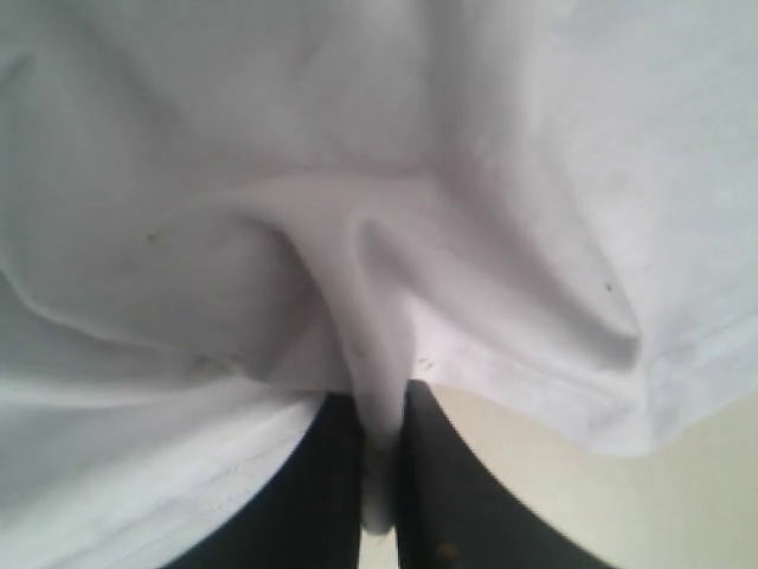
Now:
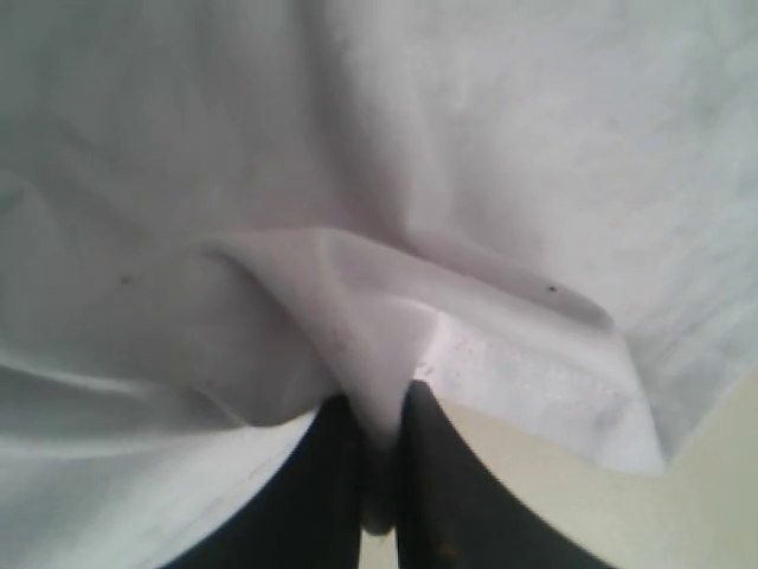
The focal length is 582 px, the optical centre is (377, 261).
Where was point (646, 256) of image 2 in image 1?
[731, 219]
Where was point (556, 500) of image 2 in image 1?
[582, 472]
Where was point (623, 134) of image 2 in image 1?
[735, 73]
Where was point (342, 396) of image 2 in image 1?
on the gripper
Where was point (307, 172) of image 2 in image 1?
[368, 61]
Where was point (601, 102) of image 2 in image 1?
[717, 31]
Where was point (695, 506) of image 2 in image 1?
[728, 497]
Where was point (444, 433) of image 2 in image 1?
on the gripper
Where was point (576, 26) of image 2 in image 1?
out of view
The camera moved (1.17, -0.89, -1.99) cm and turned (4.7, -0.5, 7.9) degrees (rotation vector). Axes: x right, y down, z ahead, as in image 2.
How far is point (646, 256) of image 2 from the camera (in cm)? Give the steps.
Same point in image 1: (731, 219)
Lens distortion: small
Corrected for the turn = (731, 219) rotated by (-4.7, 0.5, -7.9) degrees = (730, 218)
Disparity in x = 730 - 646 = 84 px
Pixels from centre = 730 - 377 = 353 px
Depth = (focal length * move right - pixels from centre * move ahead) / disparity = (582 * 1.17 - 353 * (-1.99)) / 84 = (680.94 - (-702.47)) / 84 = 1383.41 / 84 = 16.5 cm
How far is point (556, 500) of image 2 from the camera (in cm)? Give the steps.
Same point in image 1: (582, 472)
Lens distortion: small
Corrected for the turn = (582, 472) rotated by (-4.7, 0.5, -7.9) degrees = (626, 496)
Disparity in x = 626 - 556 = 70 px
Pixels from centre = 626 - 377 = 249 px
Depth = (focal length * move right - pixels from centre * move ahead) / disparity = (582 * 1.17 - 249 * (-1.99)) / 70 = (680.94 - (-495.51)) / 70 = 1176.45 / 70 = 16.8 cm
